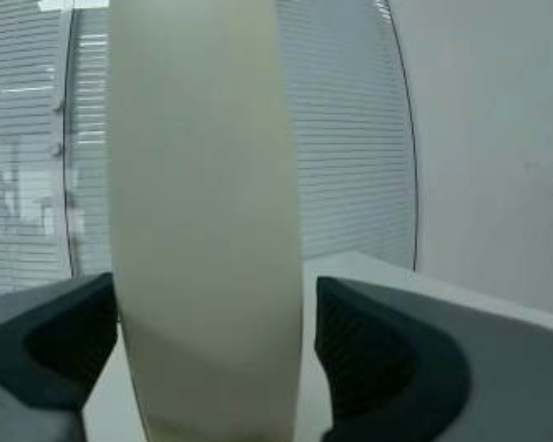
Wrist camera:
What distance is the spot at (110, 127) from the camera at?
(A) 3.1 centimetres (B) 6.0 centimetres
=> B
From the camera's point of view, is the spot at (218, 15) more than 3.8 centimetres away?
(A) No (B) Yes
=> B
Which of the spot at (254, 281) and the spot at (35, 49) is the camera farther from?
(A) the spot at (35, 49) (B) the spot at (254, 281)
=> A
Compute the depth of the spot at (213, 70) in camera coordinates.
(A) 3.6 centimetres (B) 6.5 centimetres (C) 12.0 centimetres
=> B
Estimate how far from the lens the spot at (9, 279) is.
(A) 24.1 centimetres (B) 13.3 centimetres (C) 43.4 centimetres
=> C
